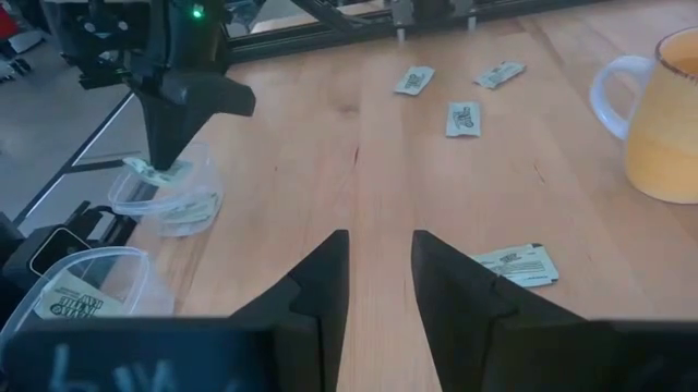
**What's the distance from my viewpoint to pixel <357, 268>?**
27.0 centimetres

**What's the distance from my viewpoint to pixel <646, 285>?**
22.3 centimetres

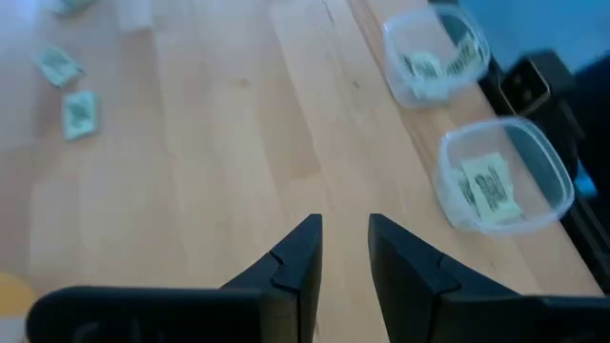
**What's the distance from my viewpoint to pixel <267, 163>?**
30.4 centimetres

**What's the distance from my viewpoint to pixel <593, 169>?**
28.2 centimetres

